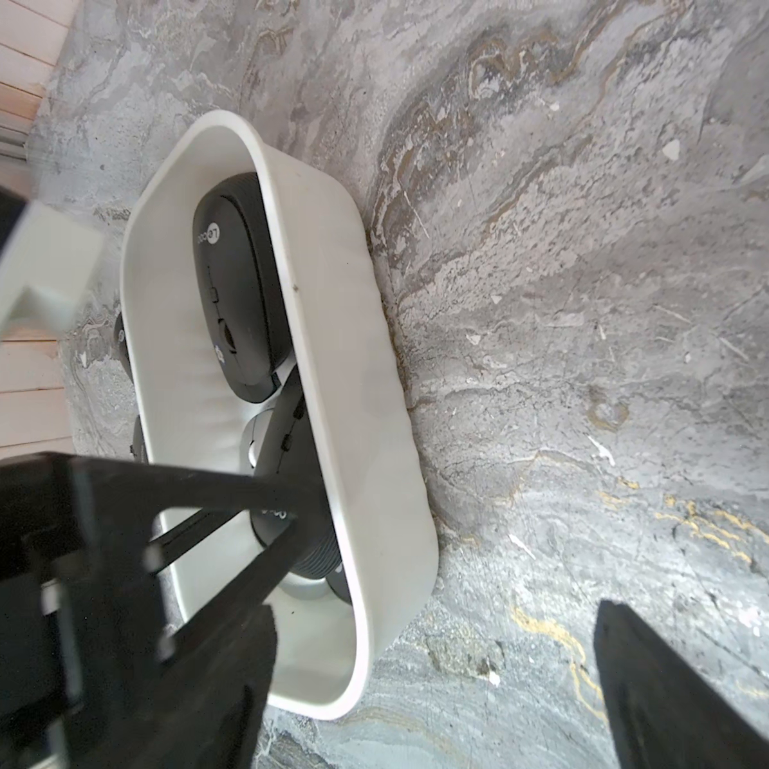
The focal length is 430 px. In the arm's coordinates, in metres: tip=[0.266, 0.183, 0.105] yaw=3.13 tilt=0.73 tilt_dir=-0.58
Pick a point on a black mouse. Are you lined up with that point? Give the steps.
Black mouse: at (233, 248)
Spot straight below the gripper: (586, 500)
Offset right in the picture ≈ -0.146 m
Offset up in the picture ≈ 0.097 m
Picture right, in the arm's axes = (cos(yaw), sin(yaw)) = (cos(3.13), sin(3.13)) = (-1.000, 0.012)
Picture up, in the arm's axes = (-sin(yaw), cos(yaw)) = (-0.012, -1.000)
Move = offset right × picture right + offset up × picture up = -0.146 × (-1.000, 0.012) + 0.097 × (-0.012, -1.000) = (0.145, -0.099) m
Goal = tip + move = (0.266, 0.183) + (0.145, -0.099) = (0.411, 0.084) m
Length of the move = √(0.145² + (-0.099)²) = 0.176 m
Lined up (within 0.02 m)? 0.176 ≥ 0.02, so no
